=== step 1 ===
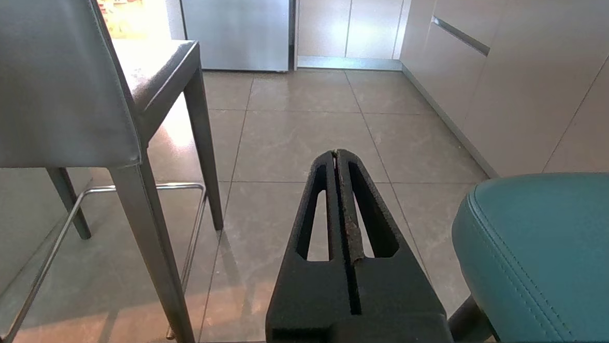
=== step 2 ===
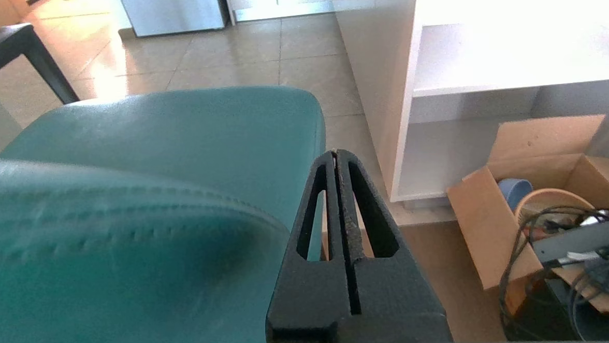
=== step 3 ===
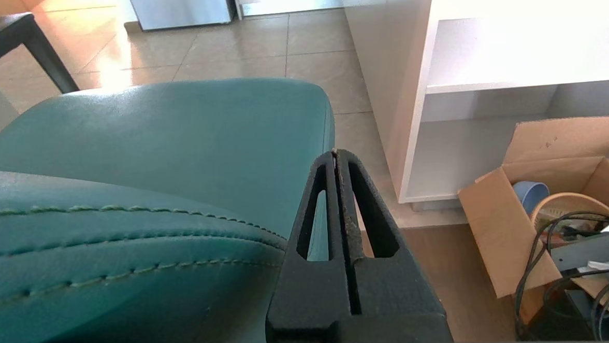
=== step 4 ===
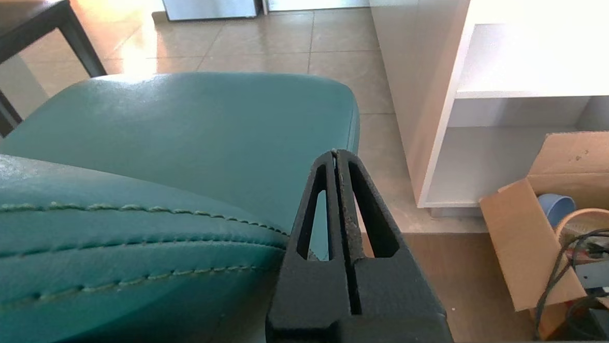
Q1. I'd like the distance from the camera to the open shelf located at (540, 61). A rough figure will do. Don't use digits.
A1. seventy-two centimetres

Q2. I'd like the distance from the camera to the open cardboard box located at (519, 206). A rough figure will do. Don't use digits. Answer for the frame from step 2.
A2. seventy-nine centimetres

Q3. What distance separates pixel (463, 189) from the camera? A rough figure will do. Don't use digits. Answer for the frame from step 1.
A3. one hundred thirty centimetres

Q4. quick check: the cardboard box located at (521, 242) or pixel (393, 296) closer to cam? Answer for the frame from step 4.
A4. pixel (393, 296)

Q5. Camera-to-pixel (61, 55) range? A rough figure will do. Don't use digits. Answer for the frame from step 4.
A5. two hundred eight centimetres

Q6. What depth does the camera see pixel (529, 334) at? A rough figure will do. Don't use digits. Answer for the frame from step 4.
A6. seventy-six centimetres

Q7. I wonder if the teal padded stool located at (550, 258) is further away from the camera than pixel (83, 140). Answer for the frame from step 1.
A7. no

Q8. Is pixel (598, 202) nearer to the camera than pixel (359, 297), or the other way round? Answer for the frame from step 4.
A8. pixel (359, 297)

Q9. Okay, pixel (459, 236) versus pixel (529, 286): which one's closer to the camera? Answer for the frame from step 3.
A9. pixel (529, 286)

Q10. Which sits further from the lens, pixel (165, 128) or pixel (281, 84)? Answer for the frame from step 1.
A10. pixel (281, 84)

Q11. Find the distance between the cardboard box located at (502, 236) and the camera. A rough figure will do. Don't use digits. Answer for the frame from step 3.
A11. seventy-five centimetres

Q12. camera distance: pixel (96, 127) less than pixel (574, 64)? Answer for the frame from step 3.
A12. yes

